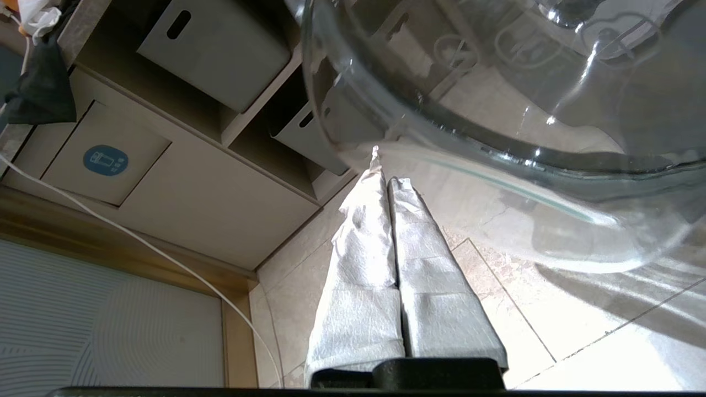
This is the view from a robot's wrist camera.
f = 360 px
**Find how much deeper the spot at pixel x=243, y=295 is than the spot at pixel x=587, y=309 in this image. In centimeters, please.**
87.3

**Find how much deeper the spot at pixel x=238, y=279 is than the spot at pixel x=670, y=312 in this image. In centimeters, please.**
95.2

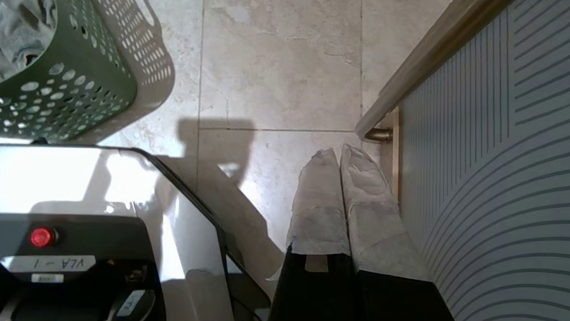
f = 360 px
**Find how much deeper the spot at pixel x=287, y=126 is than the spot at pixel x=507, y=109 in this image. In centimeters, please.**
43.5

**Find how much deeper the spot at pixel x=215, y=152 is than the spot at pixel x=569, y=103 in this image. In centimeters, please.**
50.5

